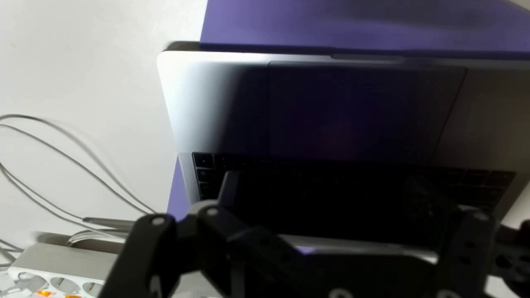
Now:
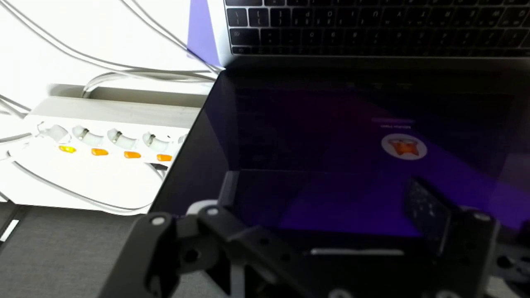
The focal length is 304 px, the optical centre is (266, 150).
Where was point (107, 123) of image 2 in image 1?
[84, 278]
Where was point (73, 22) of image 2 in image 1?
[68, 196]
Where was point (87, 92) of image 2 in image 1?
[72, 243]
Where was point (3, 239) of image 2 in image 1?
out of view
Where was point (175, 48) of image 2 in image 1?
hidden
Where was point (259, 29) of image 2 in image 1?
hidden
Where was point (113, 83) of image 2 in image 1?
[96, 237]
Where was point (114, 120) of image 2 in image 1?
[90, 277]
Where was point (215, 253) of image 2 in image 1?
on the gripper
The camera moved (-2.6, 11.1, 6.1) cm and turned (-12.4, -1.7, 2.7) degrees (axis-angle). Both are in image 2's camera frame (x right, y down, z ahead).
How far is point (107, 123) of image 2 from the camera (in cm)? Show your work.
Same point in image 1: (84, 278)
Lens distortion: small
Without the rotation = (84, 278) rotated by (12.4, 1.7, -2.7) degrees = (112, 212)
Disparity in y = 212 - 123 = 89 px
Pixels from centre = 212 - 150 = 62 px
Depth = (focal length · move down - pixels from centre · move ahead) / disparity = (304 · 11.1 - 62 · 6.1) / 89 = (3374.4 - 378.2) / 89 = 2996.2 / 89 = 33.7 cm
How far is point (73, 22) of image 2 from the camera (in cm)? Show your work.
Same point in image 1: (68, 196)
Lens distortion: small
Without the rotation = (68, 196) rotated by (12.4, 1.7, -2.7) degrees = (84, 138)
Disparity in y = 138 - 22 = 116 px
Pixels from centre = 138 - 150 = -12 px
Depth = (focal length · move down - pixels from centre · move ahead) / disparity = (304 · 11.1 - (-12) · 6.1) / 116 = (3374.4 - (-73.2)) / 116 = 3447.6 / 116 = 29.7 cm
